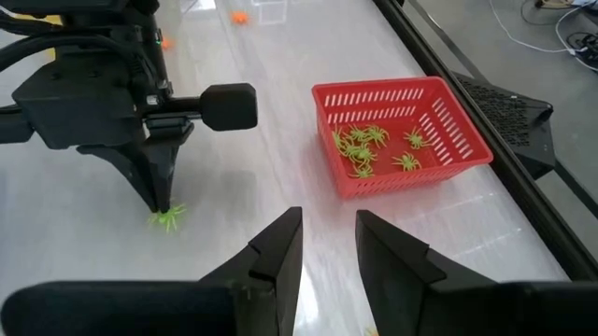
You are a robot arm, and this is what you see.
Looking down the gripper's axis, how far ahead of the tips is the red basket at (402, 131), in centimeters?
That'd be 25.3 cm.
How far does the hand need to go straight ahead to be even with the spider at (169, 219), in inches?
Looks like 5.4 in.
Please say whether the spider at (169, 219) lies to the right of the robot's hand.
No
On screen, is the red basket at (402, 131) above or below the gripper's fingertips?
The red basket at (402, 131) appears above the gripper's fingertips in the photo.
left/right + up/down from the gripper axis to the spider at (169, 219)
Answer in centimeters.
To center the spider at (169, 219) on the tool axis, the gripper moves 13.0 cm left and 8.0 cm down.
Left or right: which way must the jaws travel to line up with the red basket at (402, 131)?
right
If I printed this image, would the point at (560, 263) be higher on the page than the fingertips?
No.
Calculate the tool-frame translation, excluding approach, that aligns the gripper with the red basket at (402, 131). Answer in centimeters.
It's 10.3 cm right and 2.8 cm down in the gripper's frame.
